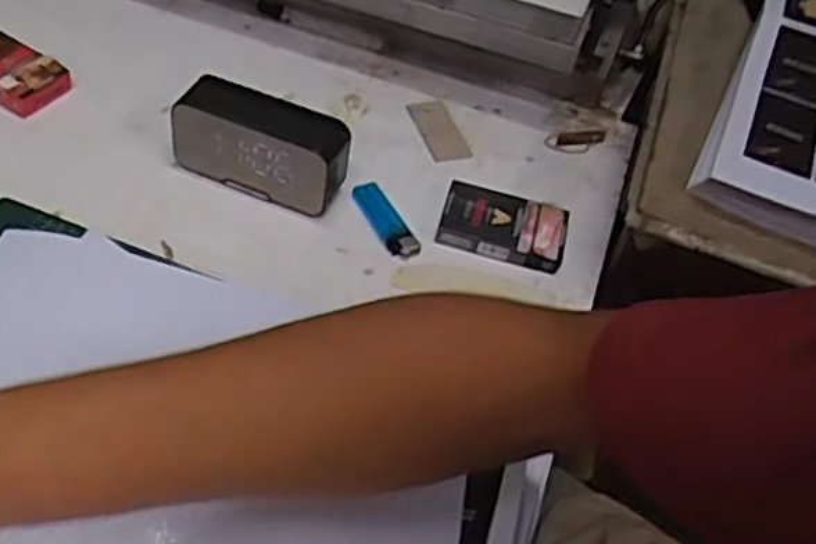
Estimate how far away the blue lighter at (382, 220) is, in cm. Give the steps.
Edge pixels: (360, 184), (411, 257)
Physical size ≈ 7.2 cm
Size in pixels = √((411 - 360)² + (257 - 184)²) = 89 px
Focal length ≈ 840 px
Distance = focal length × physical size / size in pixels = 840 × 7.2 / 89 = 68.0 cm
